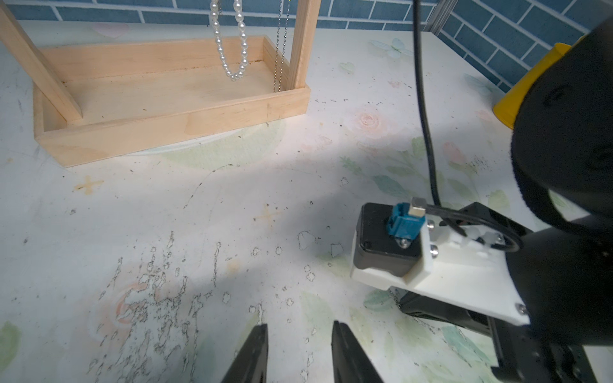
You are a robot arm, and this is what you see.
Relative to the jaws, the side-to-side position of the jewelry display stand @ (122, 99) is 22.9 cm left.
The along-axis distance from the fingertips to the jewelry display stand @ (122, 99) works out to 24.5 cm.
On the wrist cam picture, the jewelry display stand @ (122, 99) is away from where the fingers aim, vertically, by 7.8 cm up.
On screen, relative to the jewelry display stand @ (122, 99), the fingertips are lower.
